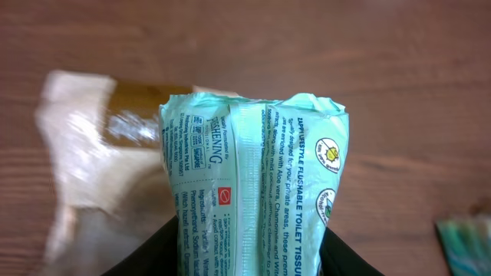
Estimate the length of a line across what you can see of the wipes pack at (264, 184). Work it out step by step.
True size ≈ 4.7 cm
Edge pixels: (170, 184), (338, 184)
Apparent size = 338 − 170 = 168 px
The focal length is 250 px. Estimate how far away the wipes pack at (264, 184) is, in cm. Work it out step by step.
Depth = focal length × true size ÷ apparent size = 250 × 4.7 ÷ 168 = 7.0 cm
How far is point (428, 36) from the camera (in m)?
0.302
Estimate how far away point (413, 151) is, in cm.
25.7
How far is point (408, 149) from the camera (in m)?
0.256
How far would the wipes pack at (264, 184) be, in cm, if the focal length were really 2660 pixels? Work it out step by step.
Depth = focal length × true size ÷ apparent size = 2660 × 4.7 ÷ 168 = 74.4 cm
